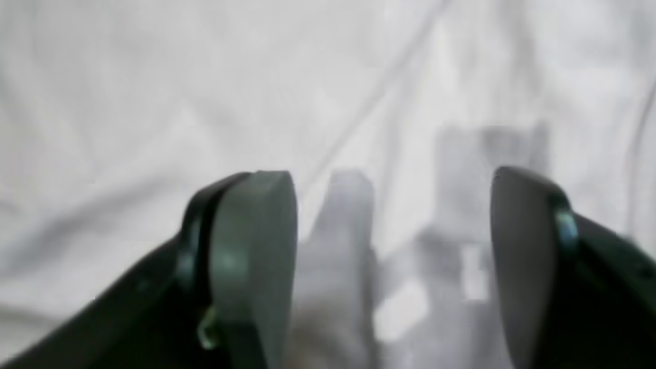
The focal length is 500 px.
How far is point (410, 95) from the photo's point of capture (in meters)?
0.18

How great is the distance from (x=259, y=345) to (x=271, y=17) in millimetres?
130

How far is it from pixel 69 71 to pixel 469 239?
15.3cm

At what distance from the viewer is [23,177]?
18.8 cm

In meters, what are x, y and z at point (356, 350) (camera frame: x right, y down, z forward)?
(0.010, 0.060, 0.174)

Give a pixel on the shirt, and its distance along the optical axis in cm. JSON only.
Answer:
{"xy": [77, 75], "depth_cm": 18.8}

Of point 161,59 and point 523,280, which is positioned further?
point 161,59

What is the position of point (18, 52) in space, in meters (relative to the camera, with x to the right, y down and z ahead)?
(-0.106, -0.045, 0.189)

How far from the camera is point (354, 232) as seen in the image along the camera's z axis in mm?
177

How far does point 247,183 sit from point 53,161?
0.400 feet

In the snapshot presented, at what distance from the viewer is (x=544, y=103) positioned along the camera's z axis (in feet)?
0.56

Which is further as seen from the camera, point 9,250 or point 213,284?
point 9,250

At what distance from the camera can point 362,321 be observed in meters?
0.17

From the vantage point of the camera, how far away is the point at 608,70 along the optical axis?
0.550 ft

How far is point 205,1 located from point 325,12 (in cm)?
4.2

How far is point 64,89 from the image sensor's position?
18.8 cm

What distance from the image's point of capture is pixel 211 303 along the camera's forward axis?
0.09 meters
